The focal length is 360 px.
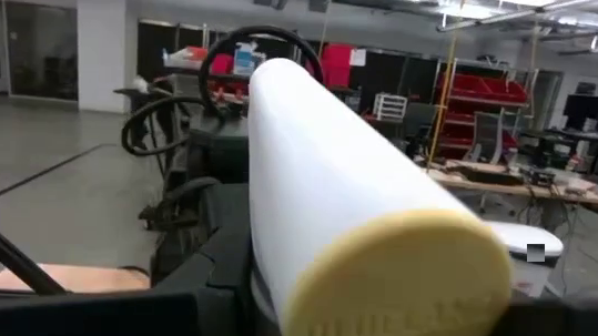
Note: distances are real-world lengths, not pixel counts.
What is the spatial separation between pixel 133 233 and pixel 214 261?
107.58 inches

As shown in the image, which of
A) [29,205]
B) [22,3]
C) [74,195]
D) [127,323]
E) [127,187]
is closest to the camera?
[127,323]

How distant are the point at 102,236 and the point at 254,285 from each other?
2.724 meters

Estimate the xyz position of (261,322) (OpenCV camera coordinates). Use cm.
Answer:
(-0.8, 3.1, 7.3)

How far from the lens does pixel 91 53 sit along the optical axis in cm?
479.6

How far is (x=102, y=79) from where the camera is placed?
4.869 meters

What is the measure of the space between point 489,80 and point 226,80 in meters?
3.882

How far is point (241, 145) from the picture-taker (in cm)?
25.4

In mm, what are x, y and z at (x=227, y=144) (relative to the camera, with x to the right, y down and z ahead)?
(-50, -16, 250)

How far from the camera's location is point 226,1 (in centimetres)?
484.5

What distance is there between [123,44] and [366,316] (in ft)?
18.455

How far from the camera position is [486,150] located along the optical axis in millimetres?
4169

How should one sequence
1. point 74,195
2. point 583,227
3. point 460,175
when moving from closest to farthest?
1. point 460,175
2. point 74,195
3. point 583,227

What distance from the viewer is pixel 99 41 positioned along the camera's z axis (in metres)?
4.775

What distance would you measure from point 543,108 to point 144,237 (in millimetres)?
5108

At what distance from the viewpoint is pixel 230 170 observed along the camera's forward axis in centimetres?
25.7

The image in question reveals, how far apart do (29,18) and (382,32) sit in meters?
4.870

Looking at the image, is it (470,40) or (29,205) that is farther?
(470,40)

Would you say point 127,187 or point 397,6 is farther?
point 397,6

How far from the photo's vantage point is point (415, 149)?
2467 mm

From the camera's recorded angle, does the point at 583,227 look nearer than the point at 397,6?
Yes

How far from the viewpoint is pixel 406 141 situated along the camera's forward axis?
2353 mm

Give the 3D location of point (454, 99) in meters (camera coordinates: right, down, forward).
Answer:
(1.959, -0.873, 4.638)
